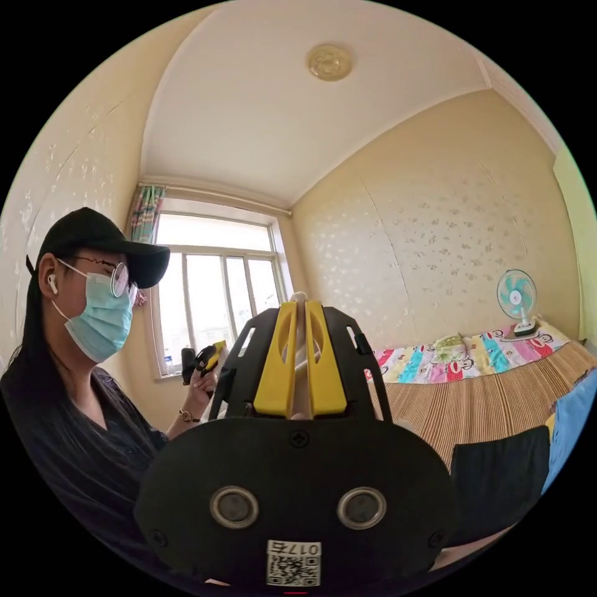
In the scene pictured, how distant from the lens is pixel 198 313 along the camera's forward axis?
6.417 feet

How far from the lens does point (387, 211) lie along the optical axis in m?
1.76

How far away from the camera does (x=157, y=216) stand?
1.49 m

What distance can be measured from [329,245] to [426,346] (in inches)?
73.04

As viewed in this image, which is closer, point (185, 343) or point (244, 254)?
point (185, 343)

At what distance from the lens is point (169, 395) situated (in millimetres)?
1419

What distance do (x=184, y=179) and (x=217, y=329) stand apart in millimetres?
2227

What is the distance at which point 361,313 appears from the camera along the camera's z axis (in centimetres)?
218.9

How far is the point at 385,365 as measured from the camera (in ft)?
4.92

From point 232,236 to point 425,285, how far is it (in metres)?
2.73

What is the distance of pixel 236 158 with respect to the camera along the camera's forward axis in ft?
5.93

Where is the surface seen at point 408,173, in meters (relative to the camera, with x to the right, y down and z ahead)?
(1.287, -1.531, 1.465)

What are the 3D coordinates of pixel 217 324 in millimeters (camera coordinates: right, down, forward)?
(-1035, 256, 2087)

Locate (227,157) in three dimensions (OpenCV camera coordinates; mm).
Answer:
(-963, -1971, 1739)

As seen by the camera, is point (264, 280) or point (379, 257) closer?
point (379, 257)

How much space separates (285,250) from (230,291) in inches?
43.53

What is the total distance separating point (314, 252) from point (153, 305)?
92.54 inches

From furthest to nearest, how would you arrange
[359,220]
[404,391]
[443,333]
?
1. [359,220]
2. [443,333]
3. [404,391]

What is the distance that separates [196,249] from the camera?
6.837ft

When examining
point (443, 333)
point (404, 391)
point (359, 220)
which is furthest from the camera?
point (359, 220)

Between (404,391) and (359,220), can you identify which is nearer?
(404,391)

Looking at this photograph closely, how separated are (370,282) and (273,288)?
58.30 inches

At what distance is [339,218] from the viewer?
7.467 ft
